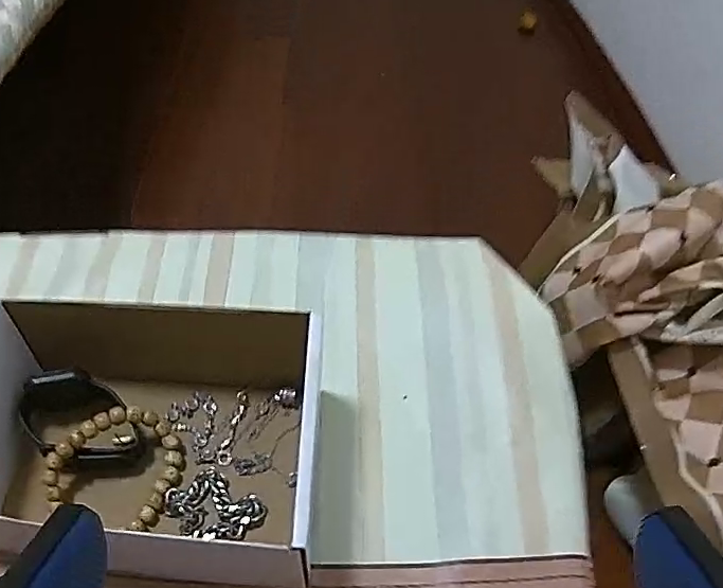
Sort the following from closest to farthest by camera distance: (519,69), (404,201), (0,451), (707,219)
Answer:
(0,451), (707,219), (404,201), (519,69)

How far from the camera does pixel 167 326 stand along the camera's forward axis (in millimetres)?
325

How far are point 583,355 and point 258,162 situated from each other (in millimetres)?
738

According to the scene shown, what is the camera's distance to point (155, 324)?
0.32 meters

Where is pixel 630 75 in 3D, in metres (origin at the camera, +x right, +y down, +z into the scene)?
(0.585, -0.483, 1.288)

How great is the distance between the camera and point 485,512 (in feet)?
1.06

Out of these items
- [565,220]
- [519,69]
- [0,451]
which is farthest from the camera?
[519,69]

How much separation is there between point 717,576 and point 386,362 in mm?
302

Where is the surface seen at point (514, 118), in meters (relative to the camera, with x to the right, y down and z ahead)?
(0.322, -0.372, 1.317)

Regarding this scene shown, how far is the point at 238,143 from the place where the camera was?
121.9 centimetres

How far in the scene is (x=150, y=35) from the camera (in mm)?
1501

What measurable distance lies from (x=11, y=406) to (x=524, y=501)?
0.935 feet

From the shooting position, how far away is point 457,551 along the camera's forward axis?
0.31m

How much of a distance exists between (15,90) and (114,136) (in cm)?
37.4

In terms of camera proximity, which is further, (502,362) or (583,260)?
(583,260)

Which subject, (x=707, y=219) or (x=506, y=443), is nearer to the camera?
(x=506, y=443)

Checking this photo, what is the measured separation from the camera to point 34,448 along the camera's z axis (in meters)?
0.33

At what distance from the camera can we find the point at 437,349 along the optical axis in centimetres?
38.4

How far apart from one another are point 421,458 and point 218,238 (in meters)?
0.20

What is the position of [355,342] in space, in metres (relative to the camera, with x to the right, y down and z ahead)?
(-0.004, 0.029, 0.388)

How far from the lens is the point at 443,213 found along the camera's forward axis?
111.7cm

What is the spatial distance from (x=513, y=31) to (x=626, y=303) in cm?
115.8

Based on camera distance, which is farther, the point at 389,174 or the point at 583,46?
the point at 583,46
